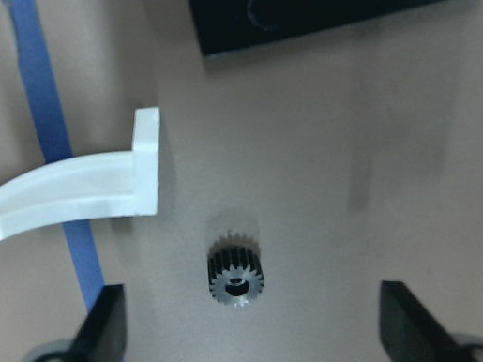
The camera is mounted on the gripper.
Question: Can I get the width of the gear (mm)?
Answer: 20 mm

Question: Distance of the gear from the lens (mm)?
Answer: 161 mm

